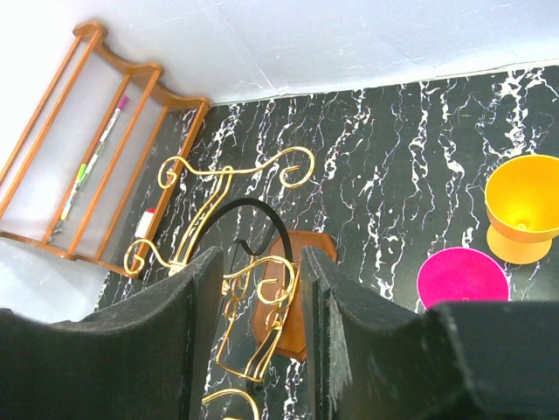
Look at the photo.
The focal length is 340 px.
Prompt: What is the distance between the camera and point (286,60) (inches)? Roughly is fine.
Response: Roughly 28 in from the viewpoint.

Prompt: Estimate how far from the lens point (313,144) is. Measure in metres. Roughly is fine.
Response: About 0.70 m from the camera.

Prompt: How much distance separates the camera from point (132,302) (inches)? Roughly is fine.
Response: The depth is 3 in.

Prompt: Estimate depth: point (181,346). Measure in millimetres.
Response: Looks like 87 mm.

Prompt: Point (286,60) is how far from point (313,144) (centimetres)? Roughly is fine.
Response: Around 18 cm, point to point.

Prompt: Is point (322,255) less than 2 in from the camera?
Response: no

